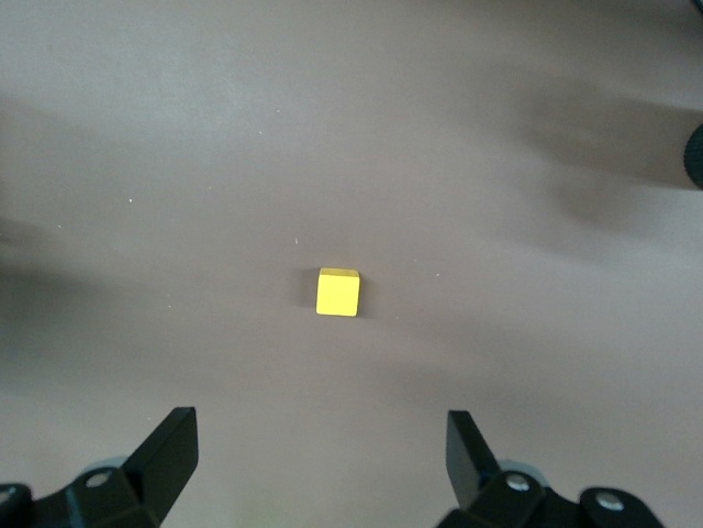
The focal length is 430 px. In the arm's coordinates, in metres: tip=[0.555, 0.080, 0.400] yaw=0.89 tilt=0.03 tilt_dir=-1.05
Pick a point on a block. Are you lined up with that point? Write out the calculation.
Block: at (339, 290)
Going straight down, the gripper lands at: (346, 266)
Error right in the image ≈ -0.008 m
Error up in the image ≈ -0.023 m
Image right, in the arm's axes = (cos(yaw), sin(yaw)) = (cos(0.89), sin(0.89)) = (0.629, 0.777)
Image up, in the arm's axes = (-sin(yaw), cos(yaw)) = (-0.777, 0.629)
Move = error right × image right + error up × image up = -0.008 × (0.629, 0.777) + (-0.023) × (-0.777, 0.629) = (0.013, -0.021) m
Goal = tip + move = (0.555, 0.080) + (0.013, -0.021) = (0.568, 0.059) m
Distance to move = √(0.013² + (-0.021)²) = 0.025 m
Lined up (within 0.02 m)? 0.025 ≥ 0.02, so no
